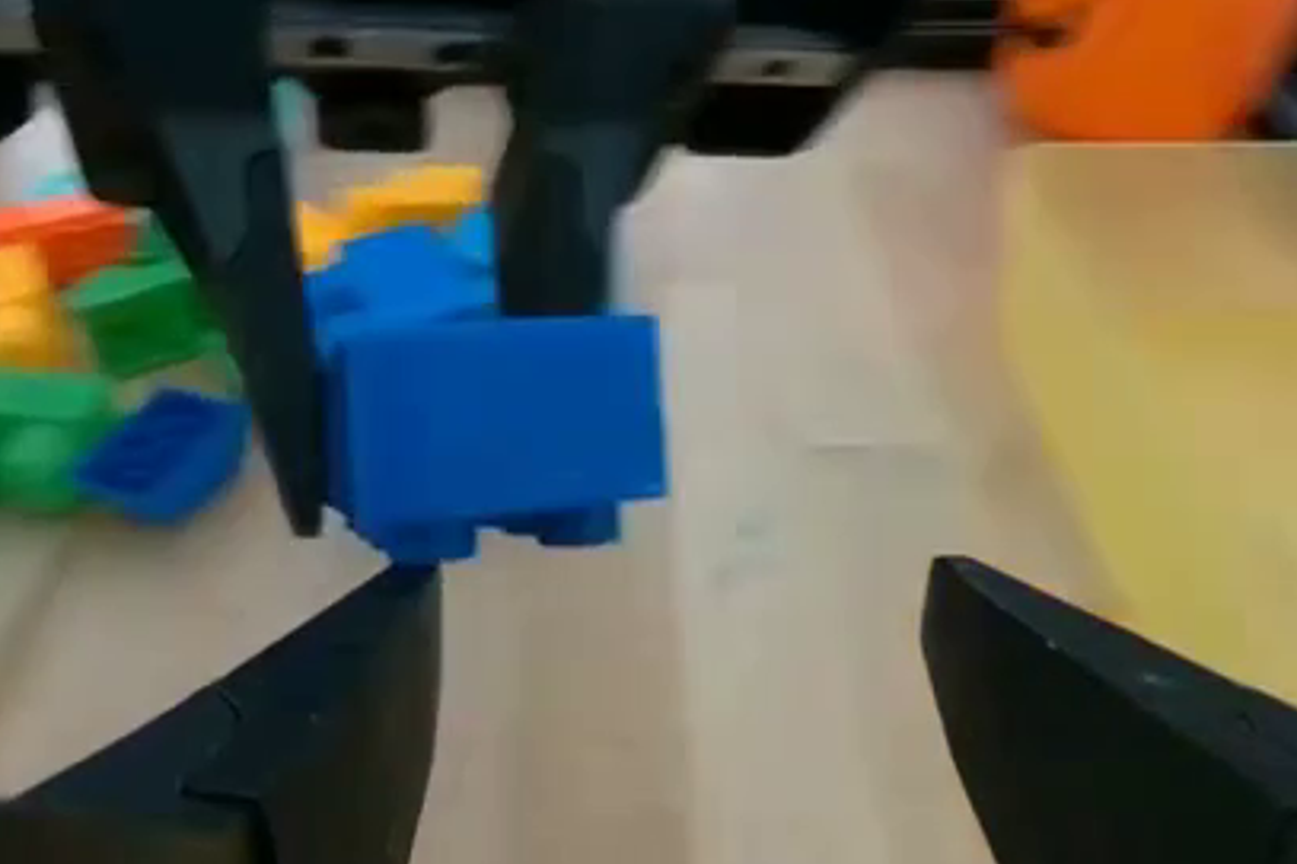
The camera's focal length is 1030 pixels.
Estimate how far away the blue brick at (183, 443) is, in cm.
32.3
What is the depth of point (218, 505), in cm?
33.0
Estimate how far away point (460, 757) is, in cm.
26.4
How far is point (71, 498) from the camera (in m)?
0.319
